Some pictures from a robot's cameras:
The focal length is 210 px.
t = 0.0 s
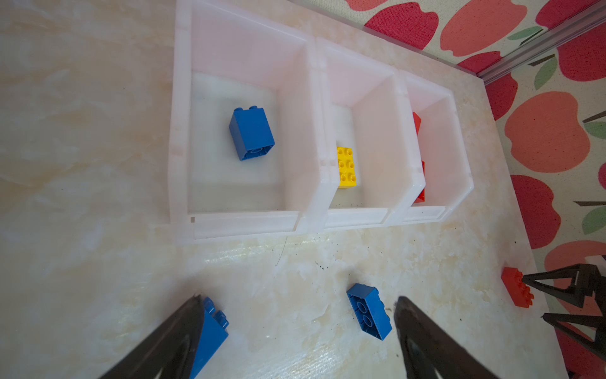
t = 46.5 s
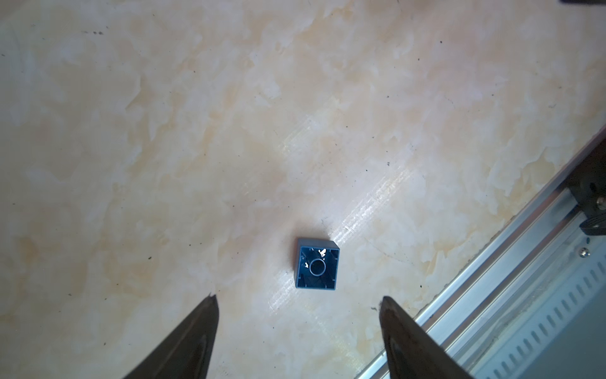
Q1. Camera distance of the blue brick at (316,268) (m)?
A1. It's about 0.168 m away.

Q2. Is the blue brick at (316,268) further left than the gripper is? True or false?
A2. false

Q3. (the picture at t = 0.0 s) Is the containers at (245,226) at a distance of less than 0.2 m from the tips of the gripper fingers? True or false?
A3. true

